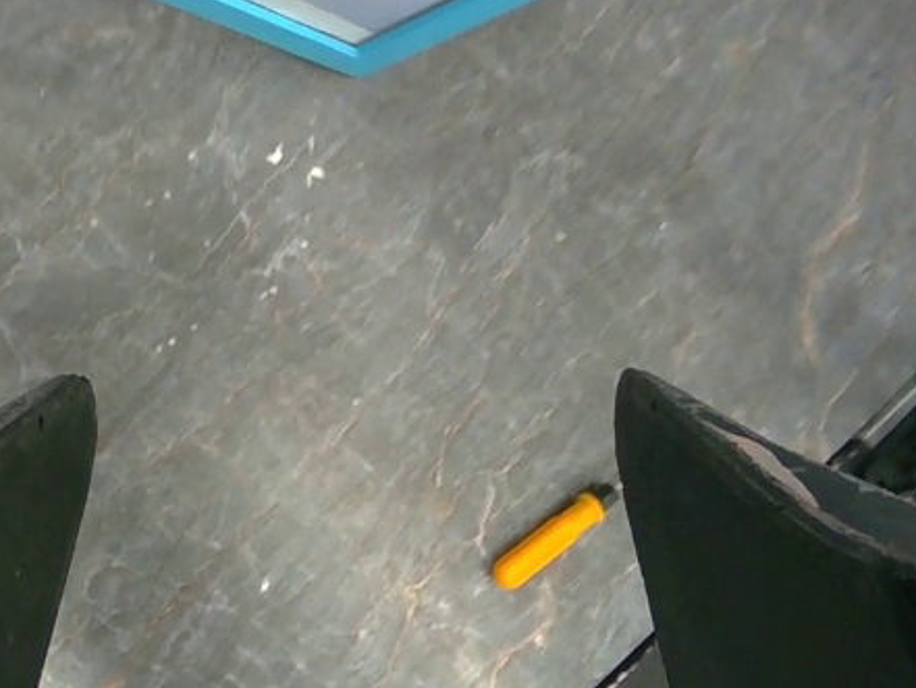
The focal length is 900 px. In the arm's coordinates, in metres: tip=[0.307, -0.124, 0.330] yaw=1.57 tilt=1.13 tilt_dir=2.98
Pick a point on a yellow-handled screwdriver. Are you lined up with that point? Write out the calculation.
Yellow-handled screwdriver: at (557, 533)
Spot straight below the gripper: (148, 451)
Error right in the picture ≈ 0.224 m
Error up in the picture ≈ -0.045 m
Picture right, in the arm's axes = (cos(yaw), sin(yaw)) = (cos(1.57), sin(1.57)) = (0.001, 1.000)
Picture up, in the arm's axes = (-sin(yaw), cos(yaw)) = (-1.000, 0.001)
Move = error right * picture right + error up * picture up = 0.224 * (0.001, 1.000) + (-0.045) * (-1.000, 0.001) = (0.045, 0.224) m
Target = tip + move = (0.307, -0.124) + (0.045, 0.224) = (0.352, 0.100) m
Distance to move = sqrt(0.045^2 + 0.224^2) = 0.228 m
Lined up (within 0.02 m)? 0.228 >= 0.02, so no
